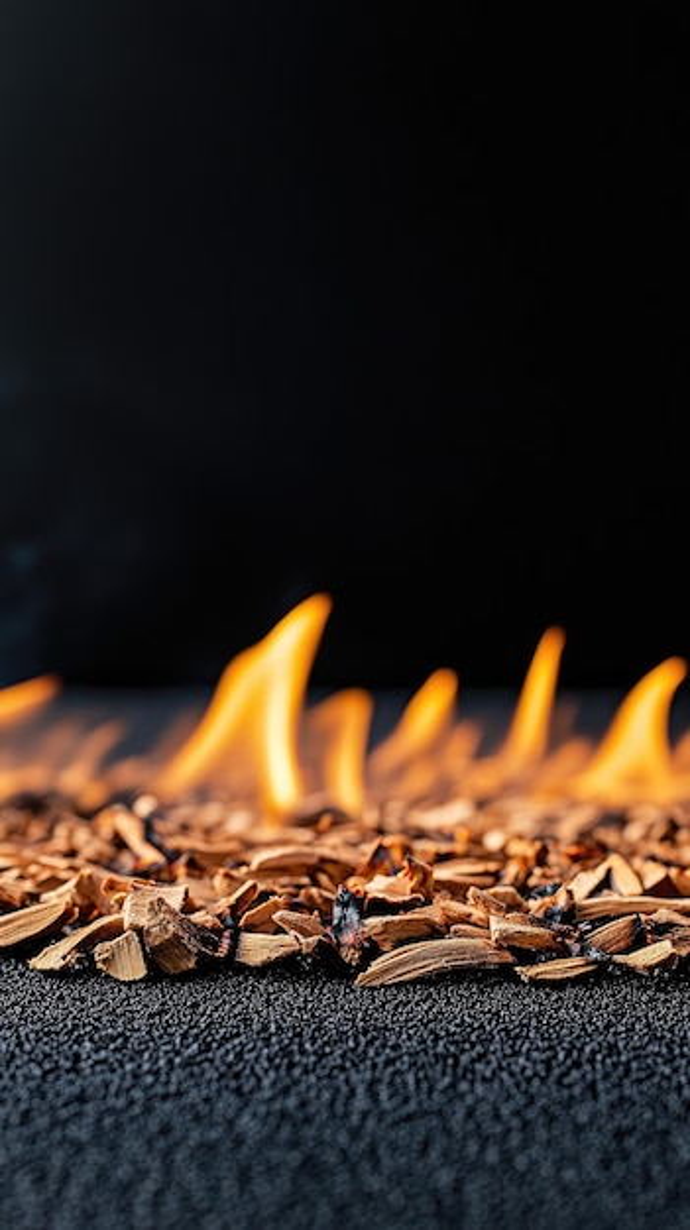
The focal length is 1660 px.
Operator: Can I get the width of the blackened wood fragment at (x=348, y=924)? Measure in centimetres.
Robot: 0.7 centimeters
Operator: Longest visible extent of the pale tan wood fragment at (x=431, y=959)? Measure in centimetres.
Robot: 3.6 centimeters
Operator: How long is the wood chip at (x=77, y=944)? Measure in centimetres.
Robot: 2.5 centimeters
